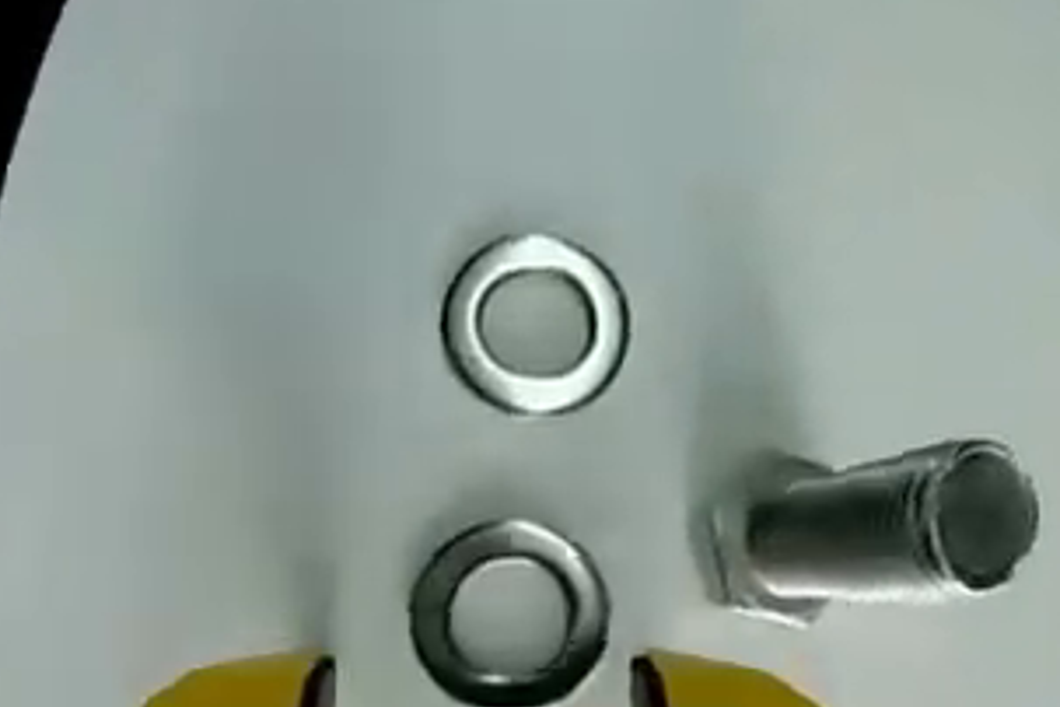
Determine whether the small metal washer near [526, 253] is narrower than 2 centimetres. no
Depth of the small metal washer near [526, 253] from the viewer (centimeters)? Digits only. 14.7
